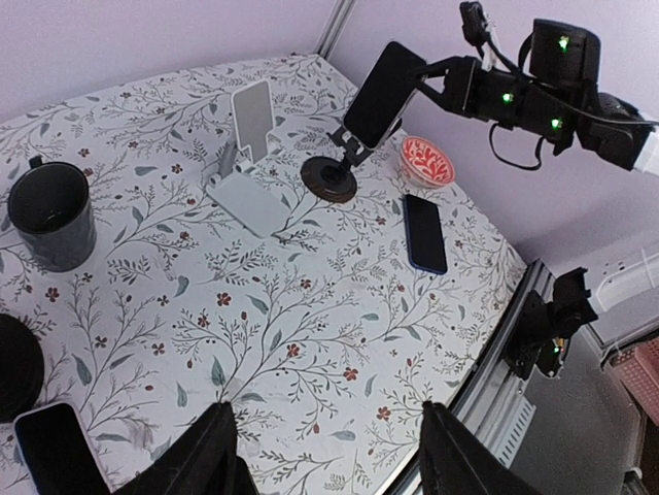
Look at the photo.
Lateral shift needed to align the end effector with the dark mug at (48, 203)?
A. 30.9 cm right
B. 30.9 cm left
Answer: B
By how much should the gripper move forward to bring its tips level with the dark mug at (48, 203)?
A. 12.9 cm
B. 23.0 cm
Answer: B
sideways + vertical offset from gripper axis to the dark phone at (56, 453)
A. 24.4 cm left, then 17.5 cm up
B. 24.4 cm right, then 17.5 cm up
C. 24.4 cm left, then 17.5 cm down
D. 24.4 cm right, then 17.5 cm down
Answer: C
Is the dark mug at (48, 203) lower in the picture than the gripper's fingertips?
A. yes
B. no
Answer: B
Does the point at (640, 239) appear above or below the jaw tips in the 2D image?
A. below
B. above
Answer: B
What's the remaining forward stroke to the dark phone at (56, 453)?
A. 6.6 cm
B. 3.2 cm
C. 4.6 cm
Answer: C
